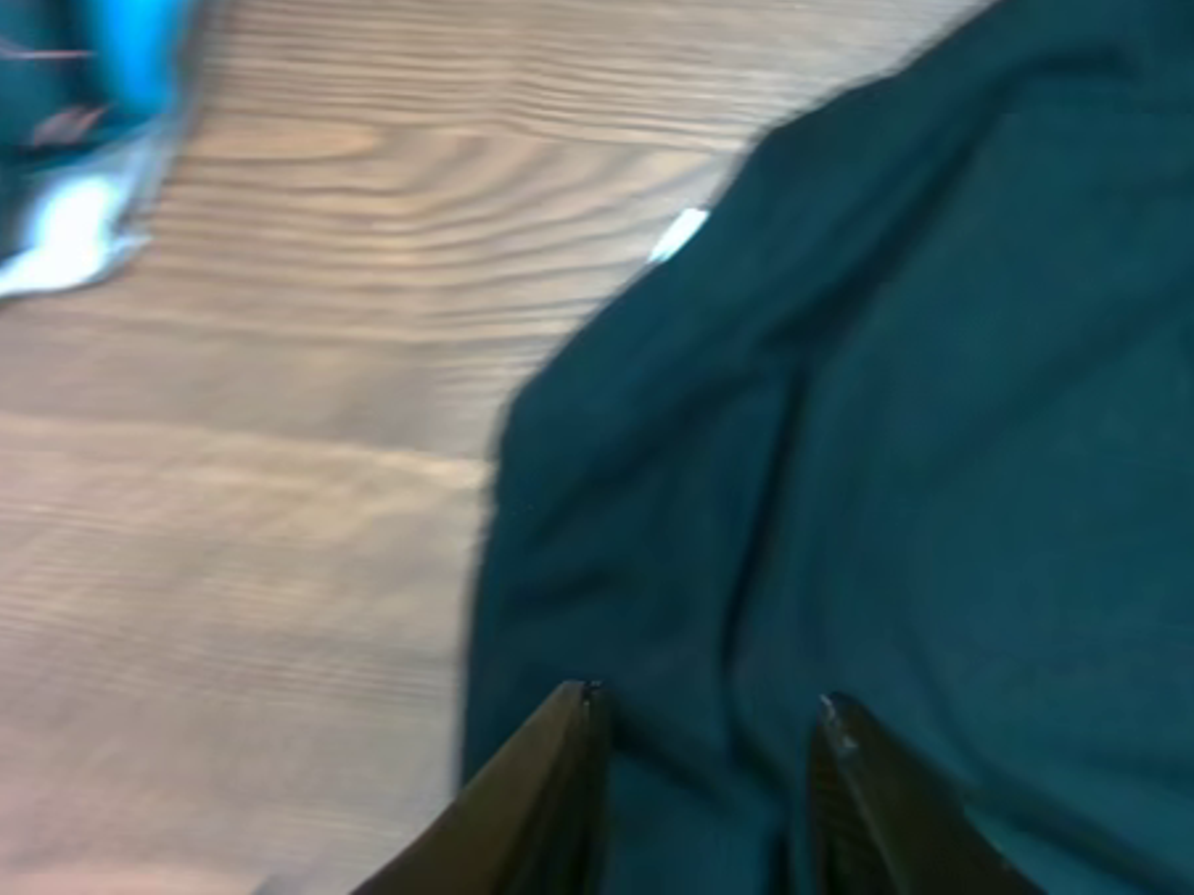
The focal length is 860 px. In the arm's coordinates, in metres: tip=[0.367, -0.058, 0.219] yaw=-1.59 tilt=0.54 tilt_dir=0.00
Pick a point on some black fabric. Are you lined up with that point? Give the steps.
Black fabric: at (1042, 450)
Where the gripper would land: (720, 563)
Error right in the image: about 0.118 m
Error up in the image: about 0.041 m
Image right, in the arm's axes = (cos(yaw), sin(yaw)) = (cos(-1.59), sin(-1.59)) = (-0.019, -1.000)
Image up, in the arm's axes = (-sin(yaw), cos(yaw)) = (1.000, -0.019)
Move = error right * image right + error up * image up = 0.118 * (-0.019, -1.000) + 0.041 * (1.000, -0.019) = (0.039, -0.119) m
New position = tip + move = (0.367, -0.058) + (0.039, -0.119) = (0.406, -0.177) m
Distance to move = sqrt(0.039^2 + (-0.119)^2) = 0.125 m
Lined up (within 0.02 m)? 0.125 >= 0.02, so no
